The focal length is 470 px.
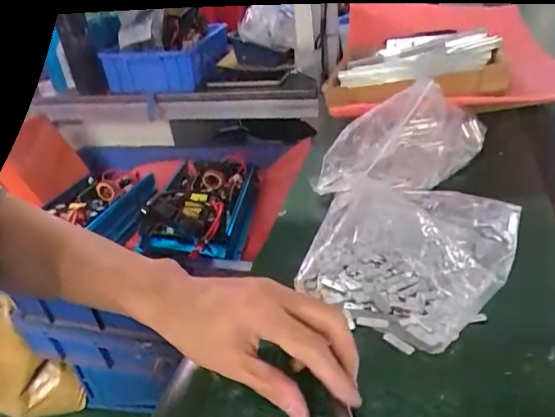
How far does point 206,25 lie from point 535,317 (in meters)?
0.785

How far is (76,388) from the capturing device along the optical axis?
1.157 m

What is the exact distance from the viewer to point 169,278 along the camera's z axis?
0.342 meters

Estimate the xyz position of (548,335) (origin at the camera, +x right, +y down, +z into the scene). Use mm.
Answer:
(203, 95, 349)

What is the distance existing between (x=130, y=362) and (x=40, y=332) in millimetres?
190

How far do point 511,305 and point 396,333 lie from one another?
10.2 centimetres

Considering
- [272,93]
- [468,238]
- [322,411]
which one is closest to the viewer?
[322,411]

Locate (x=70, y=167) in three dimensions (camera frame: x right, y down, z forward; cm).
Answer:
(-42.7, -8.5, 96.1)

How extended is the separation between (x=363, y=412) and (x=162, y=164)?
792mm

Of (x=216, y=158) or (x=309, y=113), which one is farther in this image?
(x=216, y=158)

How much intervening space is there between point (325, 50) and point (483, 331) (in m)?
0.502

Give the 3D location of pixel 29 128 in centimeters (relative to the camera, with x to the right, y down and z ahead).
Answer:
(-51.5, -16.6, 96.7)

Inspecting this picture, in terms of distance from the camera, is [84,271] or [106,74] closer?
[84,271]

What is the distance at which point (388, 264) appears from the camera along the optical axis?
440 mm

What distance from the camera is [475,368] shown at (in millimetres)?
335

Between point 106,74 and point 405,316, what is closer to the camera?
point 405,316

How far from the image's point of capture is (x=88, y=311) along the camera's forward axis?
0.884m

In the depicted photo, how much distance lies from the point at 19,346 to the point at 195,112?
65.3cm

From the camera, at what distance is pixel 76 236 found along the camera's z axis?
15.29 inches

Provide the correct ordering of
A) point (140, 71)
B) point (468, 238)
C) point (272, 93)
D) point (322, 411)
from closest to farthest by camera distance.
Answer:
point (322, 411), point (468, 238), point (272, 93), point (140, 71)

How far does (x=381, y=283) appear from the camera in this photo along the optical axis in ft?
1.370

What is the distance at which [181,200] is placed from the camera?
0.751 meters

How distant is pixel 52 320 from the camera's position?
3.020 feet
